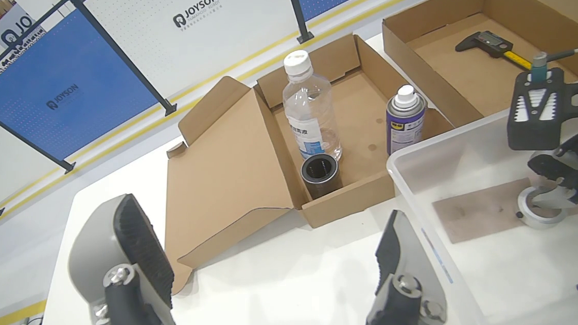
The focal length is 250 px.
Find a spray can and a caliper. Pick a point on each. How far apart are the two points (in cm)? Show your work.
Spray can: at (406, 119), depth ≈ 29.3 cm
Caliper: at (489, 42), depth ≈ 38.5 cm
Gap in the image plane ≈ 27.0 cm
Depth gap = 38.5 - 29.3 = 9.2 cm
Total distance = √(gap in the image plane² + depth gap²) = √(27.0² + 9.2²) = 28.5 cm
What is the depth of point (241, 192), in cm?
39.1
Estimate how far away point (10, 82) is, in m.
2.046
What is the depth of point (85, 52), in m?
2.007
